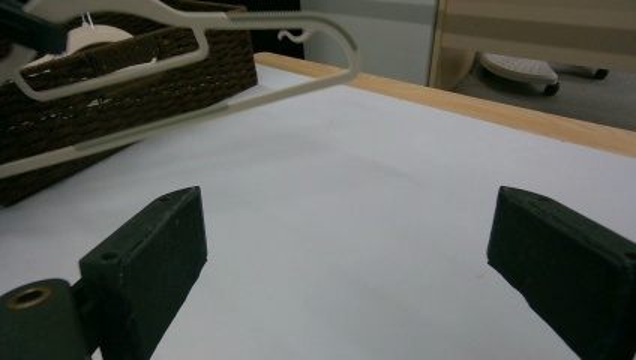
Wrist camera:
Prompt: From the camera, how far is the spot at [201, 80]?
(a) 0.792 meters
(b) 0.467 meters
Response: b

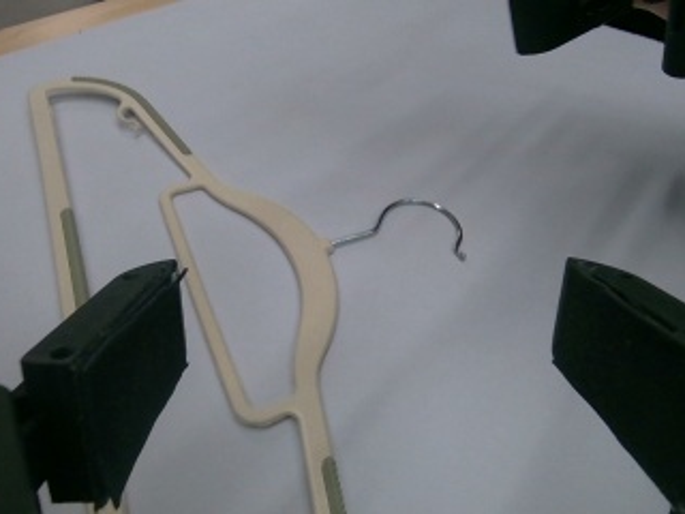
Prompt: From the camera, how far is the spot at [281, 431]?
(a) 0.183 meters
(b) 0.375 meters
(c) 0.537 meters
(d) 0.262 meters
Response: a

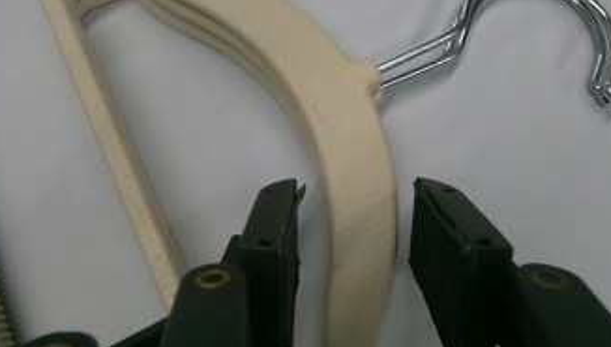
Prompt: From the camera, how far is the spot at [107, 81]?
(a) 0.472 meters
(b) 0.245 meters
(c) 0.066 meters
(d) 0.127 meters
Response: d

